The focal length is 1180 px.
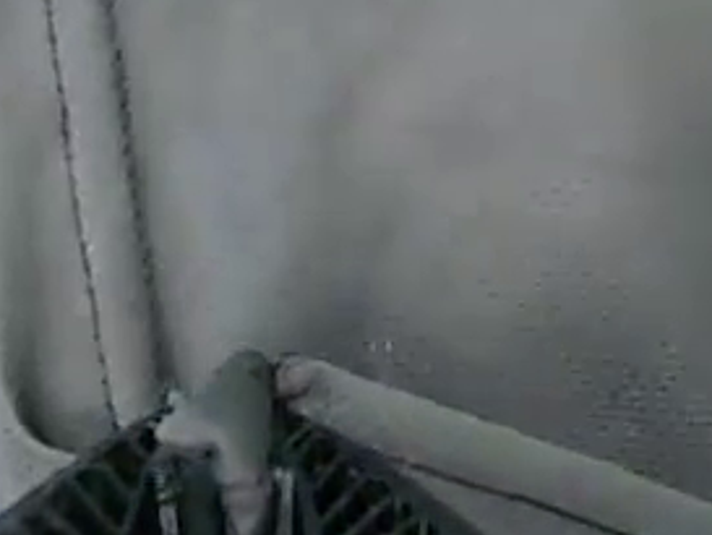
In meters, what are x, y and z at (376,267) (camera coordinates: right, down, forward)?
(0.002, 0.000, 0.132)

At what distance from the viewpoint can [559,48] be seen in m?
0.128

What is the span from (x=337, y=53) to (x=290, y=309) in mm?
29

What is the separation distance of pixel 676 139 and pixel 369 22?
0.116 ft

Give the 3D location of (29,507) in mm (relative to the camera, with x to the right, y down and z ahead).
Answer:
(-29, 22, 106)

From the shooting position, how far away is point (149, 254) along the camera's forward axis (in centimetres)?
13.1

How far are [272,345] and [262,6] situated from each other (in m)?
0.037

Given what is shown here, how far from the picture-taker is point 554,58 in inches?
5.05

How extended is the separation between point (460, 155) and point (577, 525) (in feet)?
0.142

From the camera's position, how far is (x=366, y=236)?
13.1cm

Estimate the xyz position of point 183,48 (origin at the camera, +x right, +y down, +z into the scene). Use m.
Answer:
(-0.019, -0.024, 0.127)

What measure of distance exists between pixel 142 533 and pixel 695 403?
6.3 centimetres

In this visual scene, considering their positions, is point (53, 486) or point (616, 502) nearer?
point (53, 486)

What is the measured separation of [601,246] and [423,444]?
29mm

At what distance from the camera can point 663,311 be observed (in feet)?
0.434

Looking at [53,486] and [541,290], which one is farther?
[541,290]

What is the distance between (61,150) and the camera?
0.128 meters

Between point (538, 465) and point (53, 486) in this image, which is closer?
point (53, 486)

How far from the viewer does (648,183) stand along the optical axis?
0.130m

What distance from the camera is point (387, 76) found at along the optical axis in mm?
128

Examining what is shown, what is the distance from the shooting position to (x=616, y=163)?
0.427 ft
